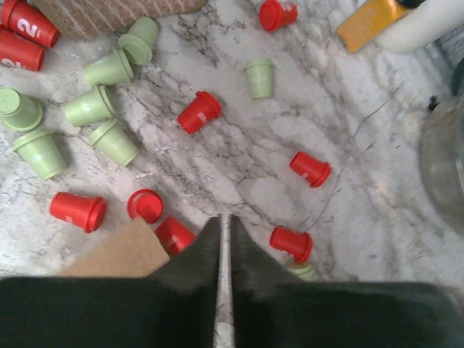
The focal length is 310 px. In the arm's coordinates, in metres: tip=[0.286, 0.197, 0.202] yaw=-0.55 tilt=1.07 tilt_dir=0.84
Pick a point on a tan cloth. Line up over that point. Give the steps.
Tan cloth: at (132, 253)
Going straight down, the gripper lands at: (173, 232)
Gap right in the image ≈ -0.039 m
Gap up in the image ≈ -0.019 m
Image right, in the arm's axes = (cos(yaw), sin(yaw)) = (cos(-0.55), sin(-0.55)) = (0.853, -0.523)
Image up, in the arm's axes = (-sin(yaw), cos(yaw)) = (0.523, 0.853)
Move = gap right * image right + gap up * image up = -0.039 * (0.853, -0.523) + (-0.019) * (0.523, 0.853) = (-0.043, 0.004) m
New position = tip + move = (0.286, 0.197) + (-0.043, 0.004) = (0.243, 0.201) m
Distance to move = sqrt((-0.043)^2 + 0.004^2) = 0.043 m
Lined up before moving (within 0.02 m)? 0.043 >= 0.02, so no
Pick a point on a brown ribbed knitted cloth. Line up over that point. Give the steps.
Brown ribbed knitted cloth: at (84, 19)
Going straight down, the gripper lands at: (173, 232)
Gap right in the image ≈ -0.095 m
Gap up in the image ≈ 0.207 m
Image right, in the arm's axes = (cos(yaw), sin(yaw)) = (cos(-0.55), sin(-0.55)) = (0.853, -0.523)
Image up, in the arm's axes = (-sin(yaw), cos(yaw)) = (0.523, 0.853)
Move = gap right * image right + gap up * image up = -0.095 * (0.853, -0.523) + 0.207 * (0.523, 0.853) = (0.027, 0.226) m
New position = tip + move = (0.286, 0.197) + (0.027, 0.226) = (0.313, 0.423) m
Distance to move = sqrt(0.027^2 + 0.226^2) = 0.228 m
Lined up before moving (within 0.02 m)? 0.228 >= 0.02, so no
